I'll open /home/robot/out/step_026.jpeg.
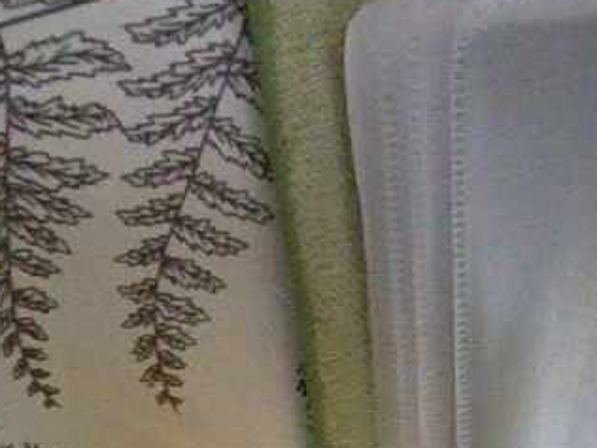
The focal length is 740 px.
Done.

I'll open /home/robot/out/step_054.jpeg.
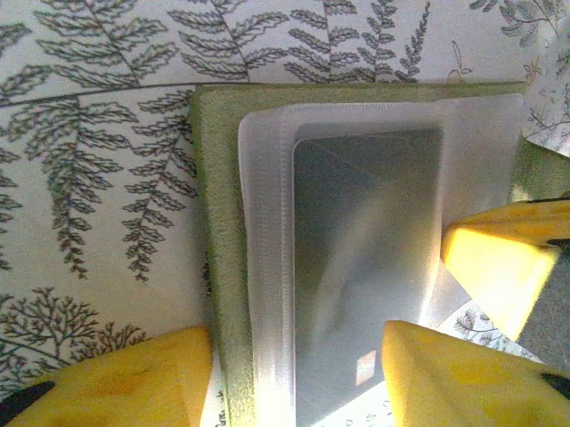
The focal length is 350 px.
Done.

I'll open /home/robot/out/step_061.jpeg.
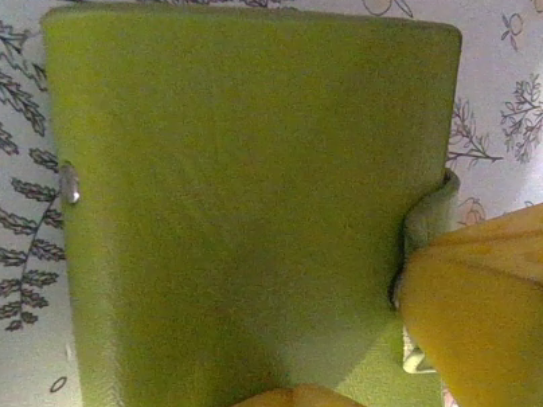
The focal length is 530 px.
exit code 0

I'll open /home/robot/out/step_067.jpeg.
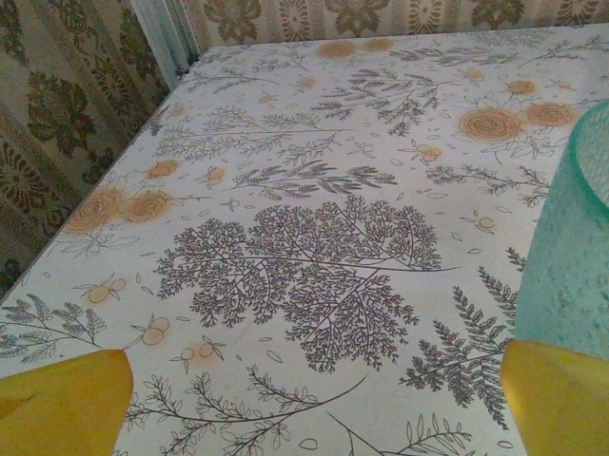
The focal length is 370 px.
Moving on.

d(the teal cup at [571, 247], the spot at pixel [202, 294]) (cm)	16.3
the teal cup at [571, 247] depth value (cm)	9.1
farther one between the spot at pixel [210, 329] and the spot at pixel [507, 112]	spot at pixel [507, 112]
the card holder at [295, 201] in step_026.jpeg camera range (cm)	7.8
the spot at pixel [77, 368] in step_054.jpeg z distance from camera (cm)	7.0
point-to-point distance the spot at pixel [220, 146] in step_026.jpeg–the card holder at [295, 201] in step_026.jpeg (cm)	1.0
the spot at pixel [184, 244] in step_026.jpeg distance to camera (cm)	7.5
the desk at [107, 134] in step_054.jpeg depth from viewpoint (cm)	6.7
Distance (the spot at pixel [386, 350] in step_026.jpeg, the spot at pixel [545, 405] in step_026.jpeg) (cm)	2.6
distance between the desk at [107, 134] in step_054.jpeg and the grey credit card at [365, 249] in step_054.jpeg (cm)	8.0
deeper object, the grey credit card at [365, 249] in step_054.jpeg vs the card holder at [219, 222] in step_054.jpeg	grey credit card
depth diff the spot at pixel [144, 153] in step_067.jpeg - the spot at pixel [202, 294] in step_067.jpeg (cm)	9.7
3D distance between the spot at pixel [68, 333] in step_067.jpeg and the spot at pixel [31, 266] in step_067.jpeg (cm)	6.7
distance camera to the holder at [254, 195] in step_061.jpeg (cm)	8.1
